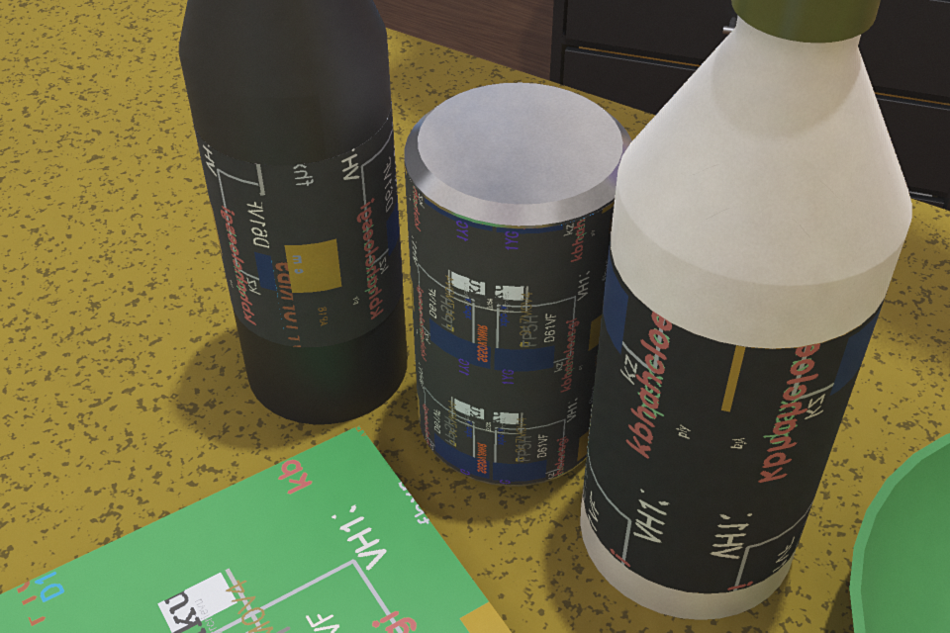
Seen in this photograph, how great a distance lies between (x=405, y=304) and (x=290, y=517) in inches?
4.47

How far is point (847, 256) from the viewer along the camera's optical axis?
0.817 ft

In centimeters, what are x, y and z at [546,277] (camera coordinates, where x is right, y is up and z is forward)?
(2.0, 1.1, 31.3)

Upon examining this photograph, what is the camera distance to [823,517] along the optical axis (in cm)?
37.5

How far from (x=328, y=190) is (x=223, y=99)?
0.04m

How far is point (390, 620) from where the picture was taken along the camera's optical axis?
33.7 cm

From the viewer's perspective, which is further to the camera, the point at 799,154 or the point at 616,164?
the point at 616,164

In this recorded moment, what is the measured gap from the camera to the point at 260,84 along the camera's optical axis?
30.5cm

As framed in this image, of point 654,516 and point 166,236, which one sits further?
point 166,236

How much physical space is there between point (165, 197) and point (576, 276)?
24.6 centimetres

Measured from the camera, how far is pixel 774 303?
25.3 cm

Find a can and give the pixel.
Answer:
[510,275]

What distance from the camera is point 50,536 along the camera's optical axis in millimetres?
370

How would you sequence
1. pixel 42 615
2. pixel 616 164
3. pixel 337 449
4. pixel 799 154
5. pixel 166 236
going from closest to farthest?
pixel 799 154 < pixel 616 164 < pixel 42 615 < pixel 337 449 < pixel 166 236

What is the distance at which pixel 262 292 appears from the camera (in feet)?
1.18

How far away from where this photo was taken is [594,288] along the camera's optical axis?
12.83 inches

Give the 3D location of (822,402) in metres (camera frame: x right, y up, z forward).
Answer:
(0.087, -0.021, 0.283)

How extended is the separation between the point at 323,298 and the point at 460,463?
72 mm
